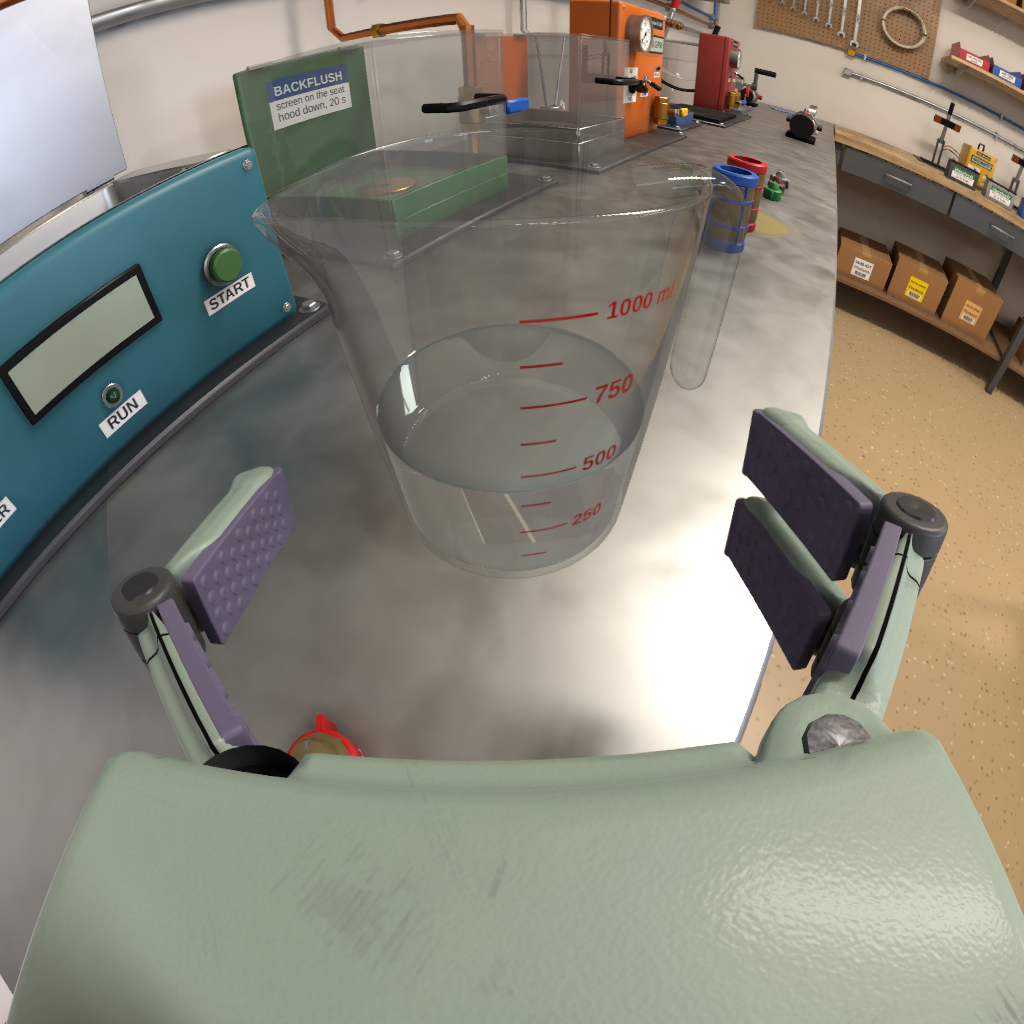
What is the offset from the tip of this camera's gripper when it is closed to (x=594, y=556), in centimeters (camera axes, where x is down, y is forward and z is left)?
(2.5, 8.3, -3.4)

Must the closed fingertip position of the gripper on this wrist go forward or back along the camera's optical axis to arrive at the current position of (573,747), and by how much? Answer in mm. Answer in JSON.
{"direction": "forward", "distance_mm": 34}

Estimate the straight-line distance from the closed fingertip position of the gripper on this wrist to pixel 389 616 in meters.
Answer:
0.096

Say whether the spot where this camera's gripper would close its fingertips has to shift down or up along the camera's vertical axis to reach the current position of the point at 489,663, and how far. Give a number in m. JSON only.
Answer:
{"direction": "down", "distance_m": 0.062}

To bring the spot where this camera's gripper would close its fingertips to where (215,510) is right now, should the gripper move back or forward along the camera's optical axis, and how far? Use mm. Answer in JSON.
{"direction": "back", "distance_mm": 23}

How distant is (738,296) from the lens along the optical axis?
0.359 m

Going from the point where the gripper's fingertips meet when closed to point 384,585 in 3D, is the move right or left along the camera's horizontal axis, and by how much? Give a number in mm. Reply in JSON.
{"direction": "left", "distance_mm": 53}

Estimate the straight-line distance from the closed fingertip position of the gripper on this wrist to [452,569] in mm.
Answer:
90

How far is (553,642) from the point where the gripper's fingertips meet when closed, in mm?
82

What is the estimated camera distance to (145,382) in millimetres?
251

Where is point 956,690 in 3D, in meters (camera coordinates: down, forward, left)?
(0.480, 0.962, -1.195)

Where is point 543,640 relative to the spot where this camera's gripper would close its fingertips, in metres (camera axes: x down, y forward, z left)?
(0.055, 0.060, -0.011)

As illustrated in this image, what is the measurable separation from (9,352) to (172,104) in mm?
489

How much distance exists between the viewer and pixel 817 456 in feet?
0.308

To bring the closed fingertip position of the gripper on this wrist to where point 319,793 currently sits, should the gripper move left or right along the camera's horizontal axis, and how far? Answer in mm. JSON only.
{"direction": "left", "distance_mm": 16}

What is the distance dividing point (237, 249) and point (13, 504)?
207 mm

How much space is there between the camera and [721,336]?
1.050ft

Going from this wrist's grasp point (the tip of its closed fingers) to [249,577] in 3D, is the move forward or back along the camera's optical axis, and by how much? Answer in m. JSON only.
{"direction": "back", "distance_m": 0.023}

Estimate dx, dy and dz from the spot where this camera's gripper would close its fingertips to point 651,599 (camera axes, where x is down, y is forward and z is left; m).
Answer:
(0.041, 0.069, -0.055)

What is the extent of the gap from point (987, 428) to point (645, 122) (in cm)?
211.4
